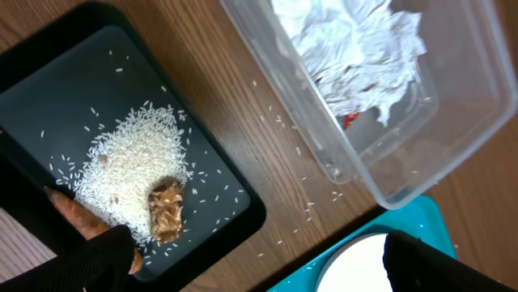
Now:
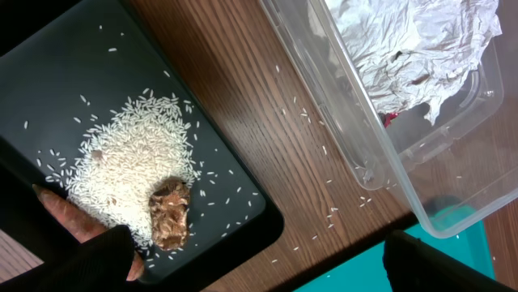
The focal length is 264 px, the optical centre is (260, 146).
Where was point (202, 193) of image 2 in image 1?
[194, 191]
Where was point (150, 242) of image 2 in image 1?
[147, 240]
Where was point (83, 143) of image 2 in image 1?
[91, 149]
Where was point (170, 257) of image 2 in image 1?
[166, 253]
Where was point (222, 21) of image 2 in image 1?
[208, 46]
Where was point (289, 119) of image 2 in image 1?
[266, 125]
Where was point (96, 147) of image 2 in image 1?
[102, 152]
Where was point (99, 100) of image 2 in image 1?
[106, 111]
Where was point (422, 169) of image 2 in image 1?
[382, 165]
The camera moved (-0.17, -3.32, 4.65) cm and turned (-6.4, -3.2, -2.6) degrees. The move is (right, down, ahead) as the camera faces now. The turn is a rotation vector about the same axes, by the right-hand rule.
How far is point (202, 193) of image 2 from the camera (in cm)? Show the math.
Match in image 1: (194, 191)
Lens distortion: small
Corrected for the turn = (194, 191) rotated by (6.4, 3.2, 2.6) degrees = (209, 158)
Disparity in y = 158 - 193 = -35 px
Pixels from centre = 158 - 146 = 12 px
Depth = (focal length * move down - pixels from centre * move ahead) / disparity = (264 * (-3.32) - 12 * 4.65) / (-35) = (-876.48 - 55.8) / (-35) = -932.28 / (-35) = 26.6 cm
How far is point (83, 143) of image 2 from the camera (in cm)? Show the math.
Match in image 1: (91, 149)
Lens distortion: small
Corrected for the turn = (91, 149) rotated by (6.4, 3.2, 2.6) degrees = (111, 113)
Disparity in y = 113 - 143 = -30 px
Pixels from centre = 113 - 146 = -33 px
Depth = (focal length * move down - pixels from centre * move ahead) / disparity = (264 * (-3.32) - (-33) * 4.65) / (-30) = (-876.48 - (-153.45)) / (-30) = -723.03 / (-30) = 24.1 cm
